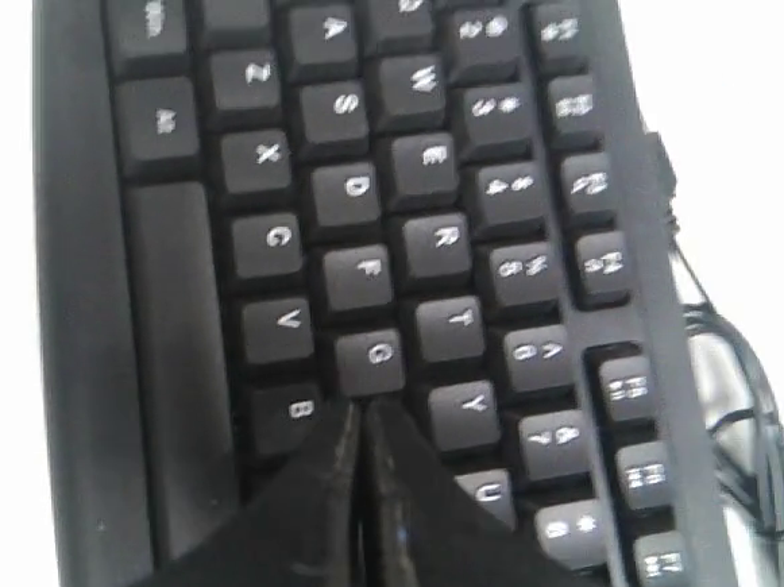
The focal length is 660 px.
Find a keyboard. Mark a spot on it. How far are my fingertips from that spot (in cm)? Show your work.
Where the fingertips would meet: pixel (362, 483), depth ≈ 12.0 cm
Keyboard: pixel (180, 338), depth ≈ 14.1 cm
Forward = object depth - fingertip depth = 14.1 - 12.0 = 2.1 cm
Right of the fingertips ≈ -3.8 cm
Down from the fingertips ≈ -2.5 cm
Distance = sqrt(forward^2 + right^2 + down^2) = sqrt(2.1^2 + (-3.8)^2 + (-2.5)^2) = 5.0 cm
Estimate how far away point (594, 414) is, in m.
0.150
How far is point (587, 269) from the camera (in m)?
0.152
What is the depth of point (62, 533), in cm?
13.8
